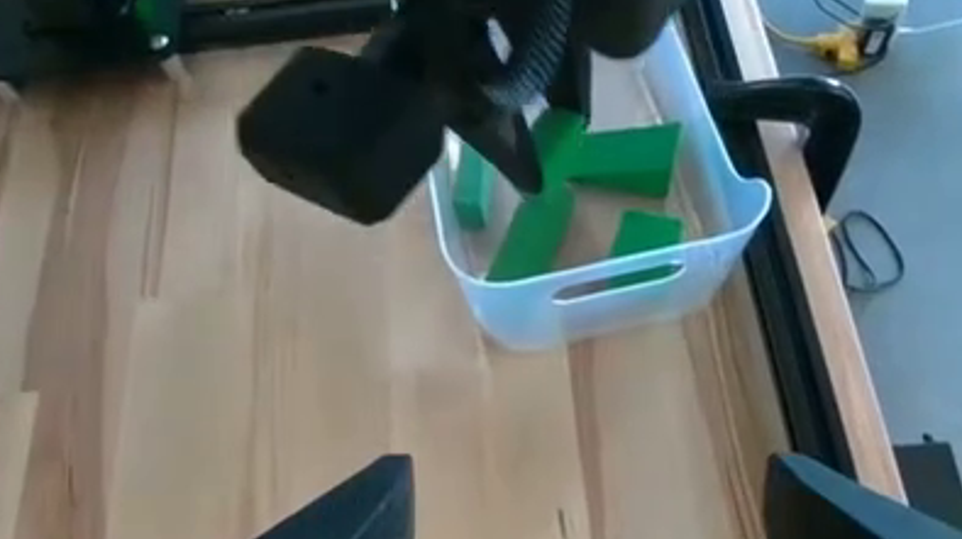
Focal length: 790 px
forward gap from the jaw tips along the approach axis to the white bin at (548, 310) ... 24.8 cm
forward gap from the jaw tips along the approach axis to the green block at (623, 162) ... 33.1 cm
TCP correction for the green block at (623, 162) ... Right 4.3 cm; up 0.3 cm
